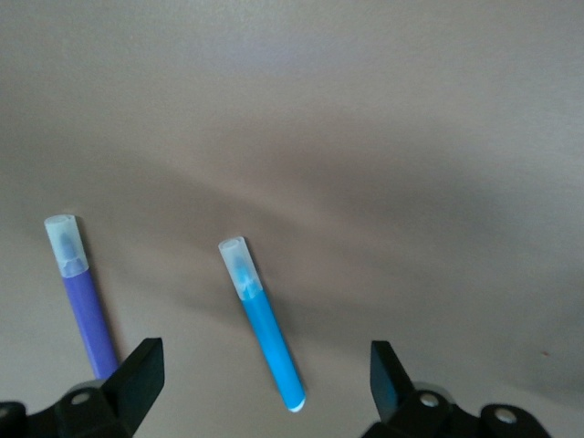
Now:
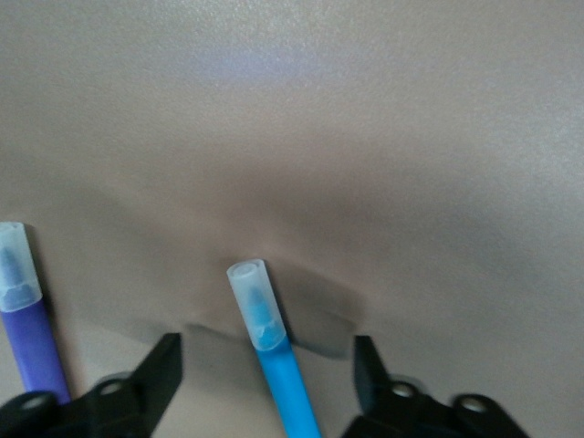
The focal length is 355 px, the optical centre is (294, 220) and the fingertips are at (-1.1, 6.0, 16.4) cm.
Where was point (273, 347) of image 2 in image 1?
[252, 297]
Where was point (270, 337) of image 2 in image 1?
[250, 290]
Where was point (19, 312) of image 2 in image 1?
[75, 278]
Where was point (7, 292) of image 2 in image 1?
[66, 264]
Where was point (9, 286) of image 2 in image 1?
[67, 259]
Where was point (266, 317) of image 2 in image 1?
[247, 277]
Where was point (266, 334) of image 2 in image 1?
[248, 288]
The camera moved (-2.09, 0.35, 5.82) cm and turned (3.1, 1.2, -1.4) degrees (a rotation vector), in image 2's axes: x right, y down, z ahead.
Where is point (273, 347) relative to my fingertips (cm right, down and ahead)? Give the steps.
Same point in image 1: (252, 297)
Lens distortion: small
Corrected for the turn = (252, 297) rotated by (-3.1, -1.2, 1.4) degrees = (242, 316)
Shift in x = 242 - 273 = -31 px
Pixels from centre = 242 - 294 = -52 px
Depth = (focal length * move right - pixels from centre * move ahead) / shift = (355 * (-2.09) - (-52) * 5.82) / (-31) = (-741.95 - (-302.64)) / (-31) = -439.31 / (-31) = 14.2 cm
Right of the camera = (x - centre x) * depth / focal length = (273 - 294) * 14.2 / 355 = -0.8 cm
Down from the camera = (y - centre y) * depth / focal length = (347 - 220) * 14.2 / 355 = 5.1 cm
From the fingertips = (right, down, depth) - fingertips = (-0.8, 5.1, 14.2) - (-1.1, 6.0, 16.4) = (0.3, -0.9, -2.2) cm
Would closing now pinch that exact spot? maybe
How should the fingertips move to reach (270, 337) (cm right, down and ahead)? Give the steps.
Same point in image 1: (250, 290)
Lens distortion: small
Corrected for the turn = (250, 290) rotated by (-3.1, -1.2, 1.4) degrees = (240, 309)
Shift in x = 240 - 270 = -30 px
Pixels from centre = 240 - 294 = -54 px
Depth = (focal length * move right - pixels from centre * move ahead) / shift = (355 * (-2.09) - (-54) * 5.82) / (-30) = (-741.95 - (-314.28)) / (-30) = -427.67 / (-30) = 14.3 cm
Right of the camera = (x - centre x) * depth / focal length = (270 - 294) * 14.3 / 355 = -1.0 cm
Down from the camera = (y - centre y) * depth / focal length = (337 - 220) * 14.3 / 355 = 4.7 cm
From the fingertips = (right, down, depth) - fingertips = (-1.0, 4.7, 14.3) - (-1.1, 6.0, 16.4) = (0.1, -1.3, -2.1) cm
Would closing now pinch that exact spot? maybe
